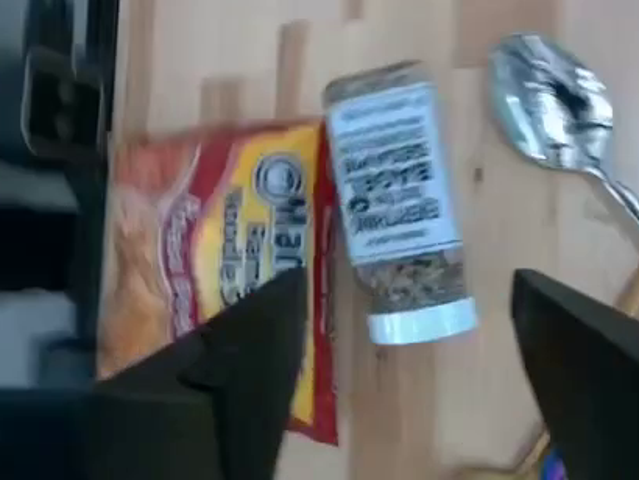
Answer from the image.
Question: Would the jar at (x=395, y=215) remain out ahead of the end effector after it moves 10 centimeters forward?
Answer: Nope.

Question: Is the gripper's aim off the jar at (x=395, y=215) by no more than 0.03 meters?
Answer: Yep.

